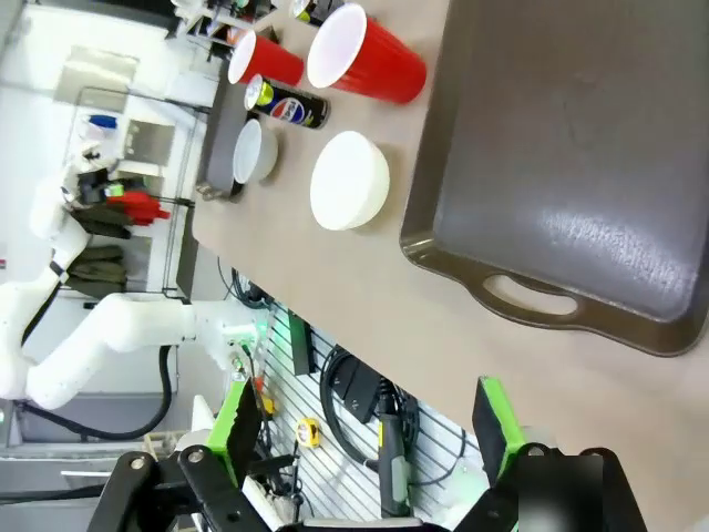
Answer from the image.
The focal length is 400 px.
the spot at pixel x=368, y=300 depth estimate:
0.467 m
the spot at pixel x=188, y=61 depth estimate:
3.580 m
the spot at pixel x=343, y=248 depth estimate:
0.509 m
